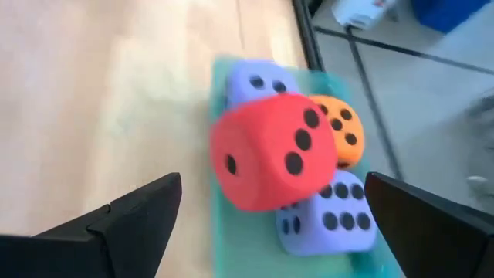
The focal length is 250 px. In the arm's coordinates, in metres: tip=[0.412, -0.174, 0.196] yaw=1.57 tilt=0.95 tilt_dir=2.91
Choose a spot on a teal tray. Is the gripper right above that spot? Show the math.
Teal tray: pixel (232, 232)
Spot straight below the gripper: (203, 249)
Error right in the picture ≈ 0.030 m
Error up in the picture ≈ 0.018 m
Picture right, in the arm's axes = (cos(yaw), sin(yaw)) = (cos(1.57), sin(1.57)) = (0.001, 1.000)
Picture up, in the arm's axes = (-sin(yaw), cos(yaw)) = (-1.000, 0.001)
Move = error right × picture right + error up × picture up = 0.030 × (0.001, 1.000) + 0.018 × (-1.000, 0.001) = (-0.018, 0.030) m
Target = tip + move = (0.412, -0.174) + (-0.018, 0.030) = (0.394, -0.144) m
Length of the move = √((-0.018)² + 0.030²) = 0.035 m
Lined up (within 0.02 m)? 0.035 ≥ 0.02, so no
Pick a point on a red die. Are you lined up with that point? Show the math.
Red die: pixel (274, 150)
Spot straight below the gripper: (203, 249)
Error right in the picture ≈ 0.019 m
Error up in the picture ≈ 0.040 m
Picture right, in the arm's axes = (cos(yaw), sin(yaw)) = (cos(1.57), sin(1.57)) = (0.001, 1.000)
Picture up, in the arm's axes = (-sin(yaw), cos(yaw)) = (-1.000, 0.001)
Move = error right × picture right + error up × picture up = 0.019 × (0.001, 1.000) + 0.040 × (-1.000, 0.001) = (-0.040, 0.019) m
Target = tip + move = (0.412, -0.174) + (-0.040, 0.019) = (0.372, -0.155) m
Length of the move = √((-0.040)² + 0.019²) = 0.044 m
Lined up (within 0.02 m)? 0.044 ≥ 0.02, so no
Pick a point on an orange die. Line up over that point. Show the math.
Orange die: pixel (343, 134)
Spot straight below the gripper: (203, 249)
Error right in the picture ≈ 0.130 m
Error up in the picture ≈ 0.112 m
Picture right, in the arm's axes = (cos(yaw), sin(yaw)) = (cos(1.57), sin(1.57)) = (0.001, 1.000)
Picture up, in the arm's axes = (-sin(yaw), cos(yaw)) = (-1.000, 0.001)
Move = error right × picture right + error up × picture up = 0.130 × (0.001, 1.000) + 0.112 × (-1.000, 0.001) = (-0.112, 0.130) m
Target = tip + move = (0.412, -0.174) + (-0.112, 0.130) = (0.300, -0.044) m
Length of the move = √((-0.112)² + 0.130²) = 0.172 m
Lined up before the move (within 0.02 m)? 0.172 ≥ 0.02, so no
